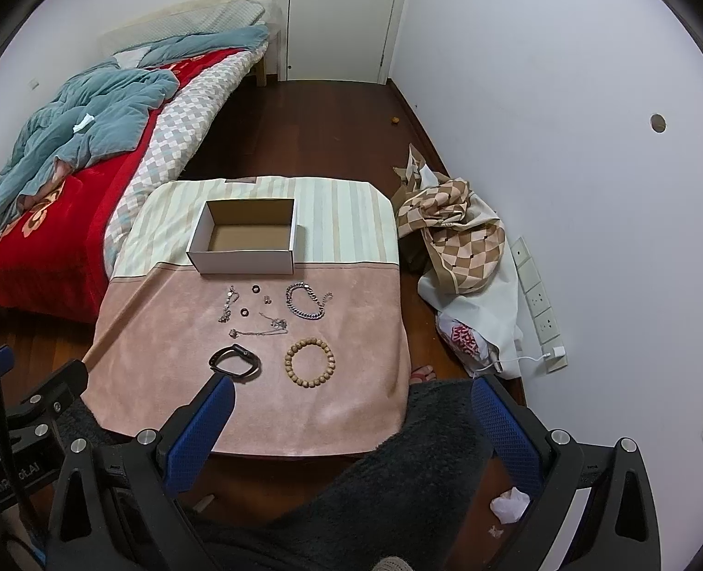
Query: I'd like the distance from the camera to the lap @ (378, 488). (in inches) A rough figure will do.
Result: 11 inches
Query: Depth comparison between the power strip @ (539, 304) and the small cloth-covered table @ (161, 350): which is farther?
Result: the power strip
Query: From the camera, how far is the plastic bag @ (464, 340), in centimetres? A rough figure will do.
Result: 76 centimetres
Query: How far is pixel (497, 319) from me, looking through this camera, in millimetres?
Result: 762 millimetres
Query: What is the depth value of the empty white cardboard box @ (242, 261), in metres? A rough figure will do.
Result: 0.44 metres
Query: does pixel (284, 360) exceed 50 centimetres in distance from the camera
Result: no
